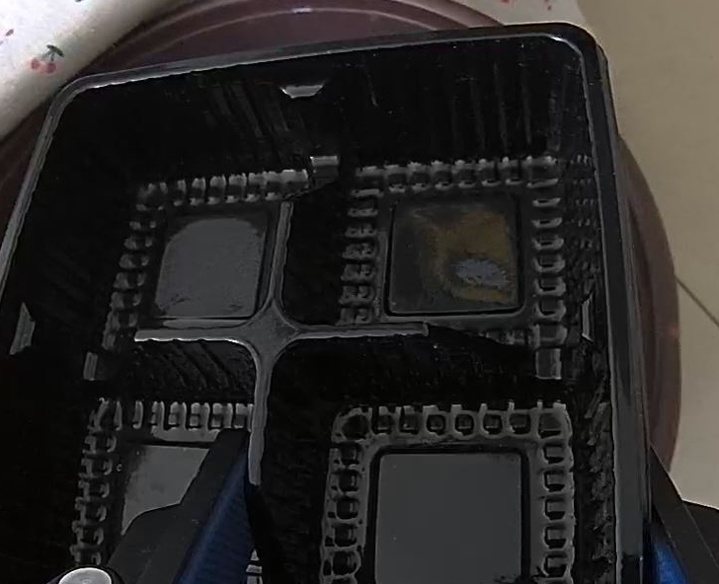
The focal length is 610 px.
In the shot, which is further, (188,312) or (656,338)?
(656,338)

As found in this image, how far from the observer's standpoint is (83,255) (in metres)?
0.133

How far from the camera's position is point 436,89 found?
0.123 meters

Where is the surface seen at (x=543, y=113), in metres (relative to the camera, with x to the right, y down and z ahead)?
(0.034, -0.033, 0.124)

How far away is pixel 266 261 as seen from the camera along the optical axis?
0.431 feet

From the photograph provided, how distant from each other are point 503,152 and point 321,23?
0.458 ft

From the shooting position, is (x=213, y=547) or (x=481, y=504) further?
(x=481, y=504)

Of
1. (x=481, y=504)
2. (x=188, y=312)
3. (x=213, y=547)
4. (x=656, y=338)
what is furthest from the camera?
(x=656, y=338)

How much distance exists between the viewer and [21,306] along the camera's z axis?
0.120 m

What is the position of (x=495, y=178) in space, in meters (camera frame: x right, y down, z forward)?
(0.026, -0.022, 0.132)

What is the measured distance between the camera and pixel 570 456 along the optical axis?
111mm

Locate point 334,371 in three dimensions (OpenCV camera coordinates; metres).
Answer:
(-0.004, 0.013, 0.115)

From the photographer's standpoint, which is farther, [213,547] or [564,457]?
[564,457]

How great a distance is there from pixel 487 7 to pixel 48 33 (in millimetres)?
208

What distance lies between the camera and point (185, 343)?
0.391ft

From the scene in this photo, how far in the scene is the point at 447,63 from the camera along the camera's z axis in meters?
0.119

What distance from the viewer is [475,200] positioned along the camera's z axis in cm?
13.1

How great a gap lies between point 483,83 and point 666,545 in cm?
8.2

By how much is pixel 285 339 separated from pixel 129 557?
4.2cm

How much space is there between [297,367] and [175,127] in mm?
57

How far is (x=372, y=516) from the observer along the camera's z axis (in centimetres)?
11.3

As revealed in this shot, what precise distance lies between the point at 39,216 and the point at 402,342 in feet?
0.239

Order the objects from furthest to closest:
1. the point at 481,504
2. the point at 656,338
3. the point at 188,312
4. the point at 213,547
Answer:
the point at 656,338, the point at 188,312, the point at 481,504, the point at 213,547
